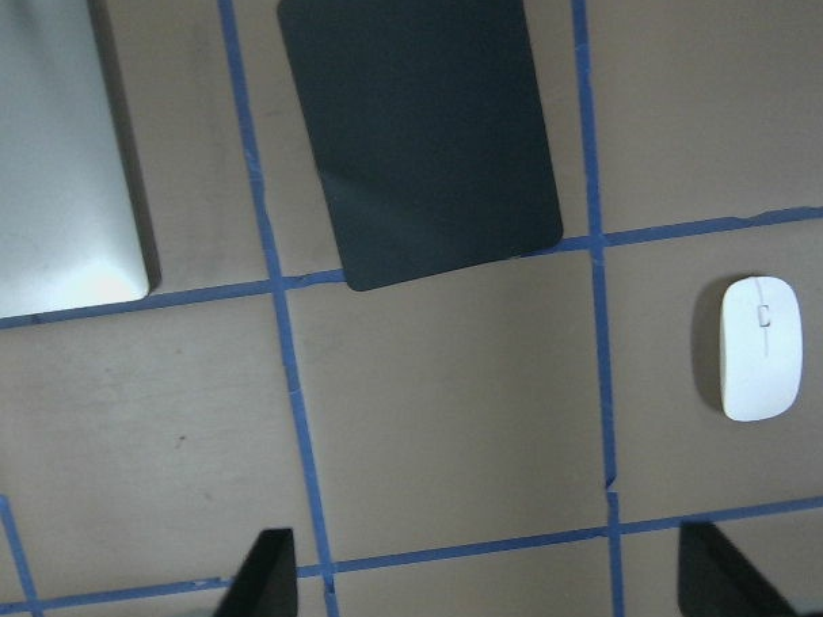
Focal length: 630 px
Looking at the image, is the mouse situated on the gripper's left or right? Return JSON.
Answer:
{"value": "right"}
how far forward along the gripper's pointing direction is the mouse relative to the finger tips
Give it in inches. Return JSON.
Answer:
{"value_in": 12.2}
